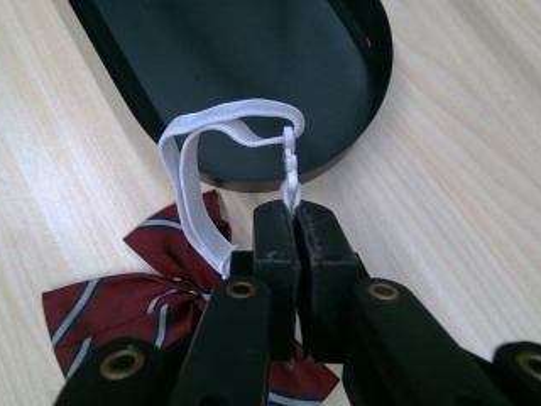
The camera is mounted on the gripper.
What's the depth to the point at 349,100, in millimetres?
232
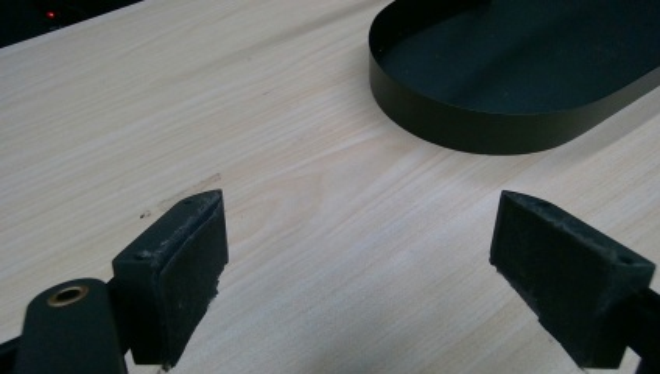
What's the depth to the point at 617,292, in millimetres?
64
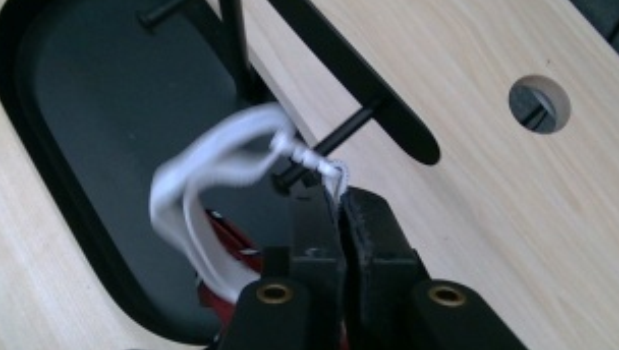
What's the depth to the point at 605,131, in millimetres?
350
